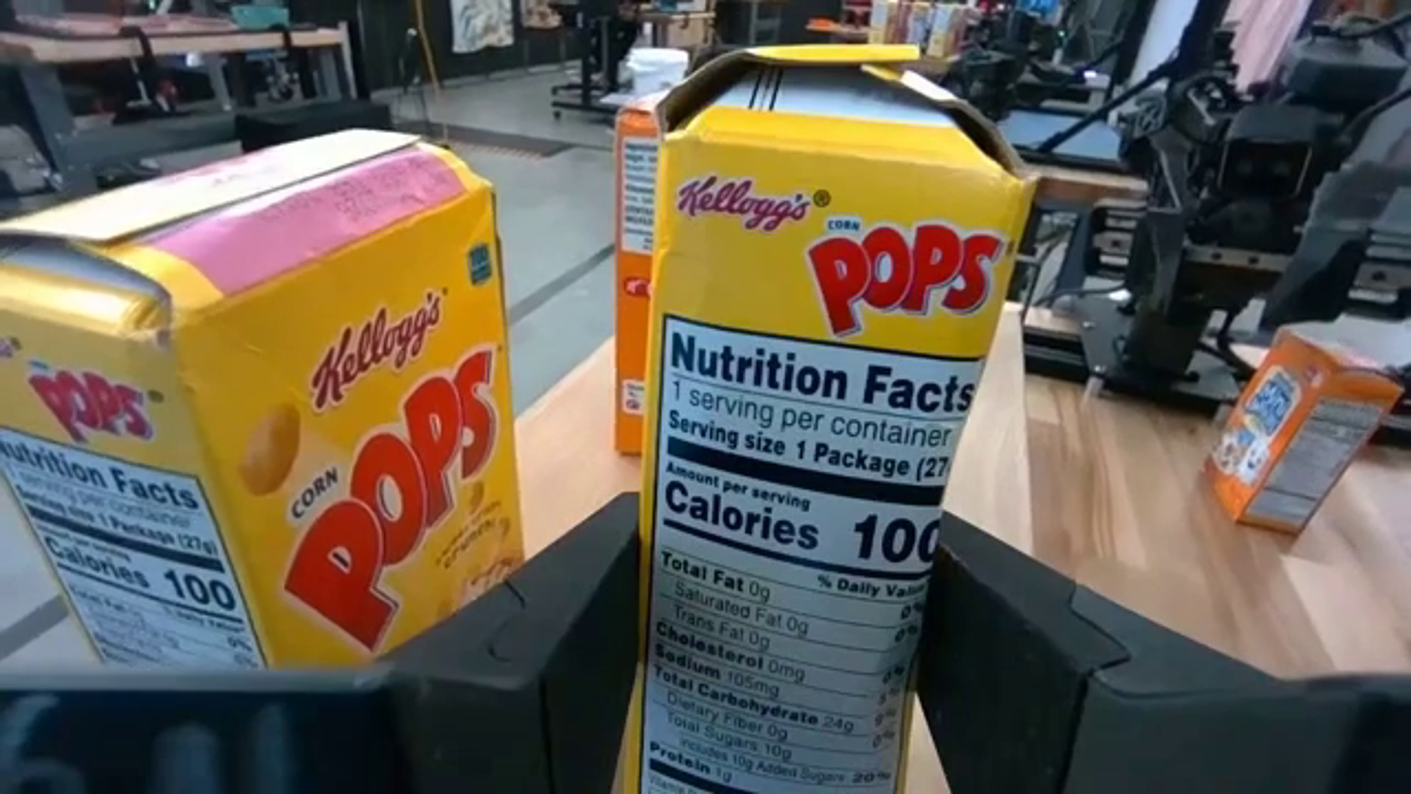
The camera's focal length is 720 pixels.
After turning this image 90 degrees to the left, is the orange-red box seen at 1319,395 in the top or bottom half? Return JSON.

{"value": "top"}

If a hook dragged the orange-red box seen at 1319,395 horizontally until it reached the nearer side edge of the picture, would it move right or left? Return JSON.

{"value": "right"}

